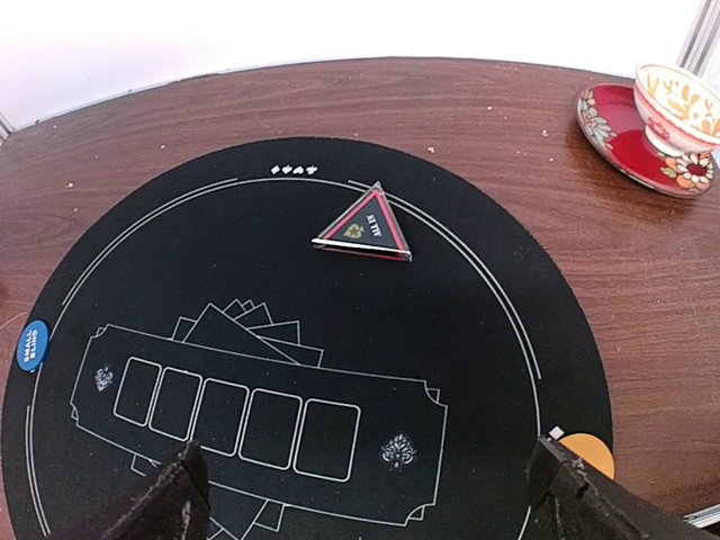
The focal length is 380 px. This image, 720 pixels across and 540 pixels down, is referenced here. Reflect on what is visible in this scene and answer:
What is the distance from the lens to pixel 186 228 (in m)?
0.293

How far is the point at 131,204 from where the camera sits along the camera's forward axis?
1.044 feet

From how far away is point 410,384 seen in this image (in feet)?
0.713

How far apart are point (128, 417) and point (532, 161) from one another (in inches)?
14.72

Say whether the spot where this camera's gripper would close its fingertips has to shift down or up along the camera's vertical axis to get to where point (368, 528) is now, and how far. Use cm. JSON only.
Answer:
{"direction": "down", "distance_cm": 9.0}

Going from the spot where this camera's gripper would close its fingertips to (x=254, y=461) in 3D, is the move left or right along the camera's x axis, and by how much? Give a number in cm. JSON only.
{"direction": "left", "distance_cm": 6.8}

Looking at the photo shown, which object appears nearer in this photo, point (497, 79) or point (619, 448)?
point (619, 448)

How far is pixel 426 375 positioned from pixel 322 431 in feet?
0.230

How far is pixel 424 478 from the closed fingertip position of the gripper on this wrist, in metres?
0.120

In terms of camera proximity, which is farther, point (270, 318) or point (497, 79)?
point (497, 79)

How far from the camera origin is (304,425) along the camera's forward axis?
211 mm

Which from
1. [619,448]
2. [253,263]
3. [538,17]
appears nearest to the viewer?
[619,448]

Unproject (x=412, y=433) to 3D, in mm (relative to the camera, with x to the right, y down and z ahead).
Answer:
(27, 95, 203)

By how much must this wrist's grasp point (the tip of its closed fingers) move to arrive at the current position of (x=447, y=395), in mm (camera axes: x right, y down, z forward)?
(46, 20, 119)

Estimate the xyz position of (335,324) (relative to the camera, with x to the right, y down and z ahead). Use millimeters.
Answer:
(-19, 36, 241)

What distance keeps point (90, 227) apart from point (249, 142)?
0.605 ft

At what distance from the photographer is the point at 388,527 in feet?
0.581

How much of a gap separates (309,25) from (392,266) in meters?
0.325

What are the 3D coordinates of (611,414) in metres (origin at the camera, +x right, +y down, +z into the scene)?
(0.152, 0.091, 0.190)

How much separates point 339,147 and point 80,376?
29.0 cm

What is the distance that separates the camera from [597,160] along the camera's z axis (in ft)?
0.959

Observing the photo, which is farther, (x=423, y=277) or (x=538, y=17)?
(x=538, y=17)

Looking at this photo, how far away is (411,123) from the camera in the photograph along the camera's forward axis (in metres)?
0.331

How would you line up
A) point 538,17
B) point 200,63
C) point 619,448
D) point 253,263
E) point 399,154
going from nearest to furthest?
point 619,448 < point 253,263 < point 399,154 < point 538,17 < point 200,63

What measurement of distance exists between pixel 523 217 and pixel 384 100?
0.595ft

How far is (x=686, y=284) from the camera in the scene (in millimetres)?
226

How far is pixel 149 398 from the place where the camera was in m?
0.225
